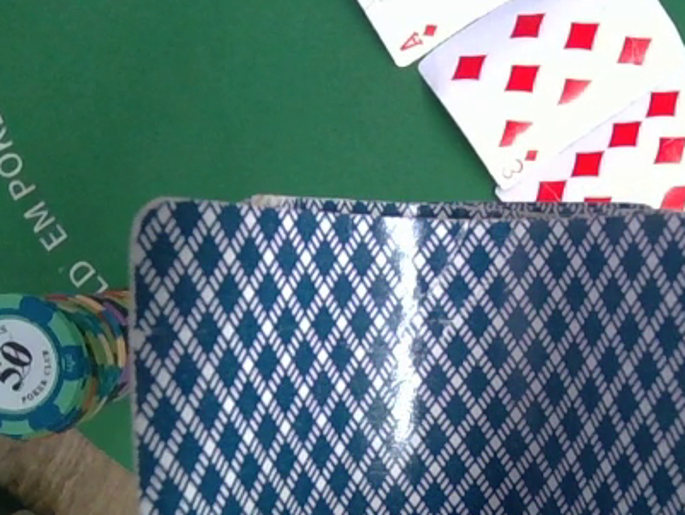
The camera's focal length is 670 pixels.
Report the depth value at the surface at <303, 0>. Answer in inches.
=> Close to 10.6in.
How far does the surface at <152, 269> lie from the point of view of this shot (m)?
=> Its depth is about 0.060m.
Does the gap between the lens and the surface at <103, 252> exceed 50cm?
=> no
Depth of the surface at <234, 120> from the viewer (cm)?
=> 27.4cm.
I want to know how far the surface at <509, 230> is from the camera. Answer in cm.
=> About 5.7cm from the camera.
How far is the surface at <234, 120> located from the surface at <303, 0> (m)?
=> Just about 0.053m.
